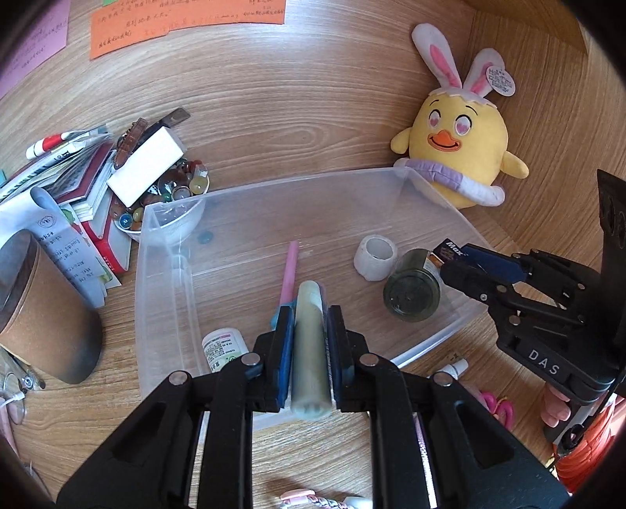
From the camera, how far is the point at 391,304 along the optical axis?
16.3 cm

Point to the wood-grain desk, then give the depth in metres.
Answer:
[274, 129], 0.262 metres

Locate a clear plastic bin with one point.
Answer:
[164,282]

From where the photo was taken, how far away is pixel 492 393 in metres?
0.144

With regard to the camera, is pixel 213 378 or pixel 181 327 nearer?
pixel 213 378

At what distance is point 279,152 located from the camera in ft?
0.945

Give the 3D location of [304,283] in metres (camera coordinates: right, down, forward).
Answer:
(-0.004, 0.019, 0.148)

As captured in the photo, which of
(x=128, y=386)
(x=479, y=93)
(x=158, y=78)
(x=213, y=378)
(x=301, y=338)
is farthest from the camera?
(x=479, y=93)

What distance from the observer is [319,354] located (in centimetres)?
9.3

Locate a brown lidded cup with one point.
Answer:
[43, 309]

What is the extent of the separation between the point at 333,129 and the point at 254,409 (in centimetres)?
32.2

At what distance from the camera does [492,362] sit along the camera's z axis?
16.6 centimetres

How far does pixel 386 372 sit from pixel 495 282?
0.099 m

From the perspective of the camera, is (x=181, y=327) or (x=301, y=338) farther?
(x=181, y=327)

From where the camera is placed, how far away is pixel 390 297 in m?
0.161

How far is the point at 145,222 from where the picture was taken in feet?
0.455

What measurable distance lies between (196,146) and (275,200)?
13.3 centimetres

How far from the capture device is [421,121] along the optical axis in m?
0.277

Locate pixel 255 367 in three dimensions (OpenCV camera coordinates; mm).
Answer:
(-19, 39, 73)

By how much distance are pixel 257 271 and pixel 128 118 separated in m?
0.220
